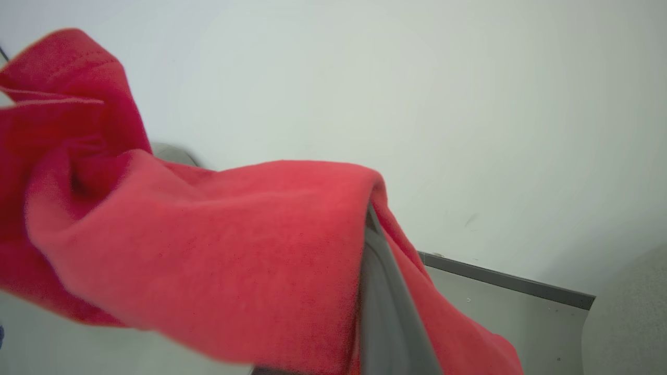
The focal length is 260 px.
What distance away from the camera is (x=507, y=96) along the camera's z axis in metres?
0.355

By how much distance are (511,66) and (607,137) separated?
0.164m

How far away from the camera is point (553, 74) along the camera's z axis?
0.325 meters

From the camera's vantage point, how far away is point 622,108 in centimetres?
30.9

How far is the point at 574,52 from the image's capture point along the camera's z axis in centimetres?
30.7

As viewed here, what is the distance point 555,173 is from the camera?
387 mm

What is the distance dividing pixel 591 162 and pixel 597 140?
35 mm

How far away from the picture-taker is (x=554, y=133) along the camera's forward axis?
1.178 feet

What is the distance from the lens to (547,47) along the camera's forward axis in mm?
314

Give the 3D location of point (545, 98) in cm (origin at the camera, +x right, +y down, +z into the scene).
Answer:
(28.5, -11.7, 34.1)

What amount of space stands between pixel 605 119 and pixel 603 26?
0.384 ft

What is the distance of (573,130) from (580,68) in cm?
8.4

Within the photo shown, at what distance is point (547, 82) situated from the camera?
1.086 ft

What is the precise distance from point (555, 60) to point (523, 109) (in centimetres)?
6.7

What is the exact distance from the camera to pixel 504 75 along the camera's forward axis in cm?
34.4

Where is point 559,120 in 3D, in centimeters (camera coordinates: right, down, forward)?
(31.0, -9.0, 34.8)

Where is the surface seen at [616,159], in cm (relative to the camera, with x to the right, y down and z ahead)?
(39.2, -3.5, 34.3)
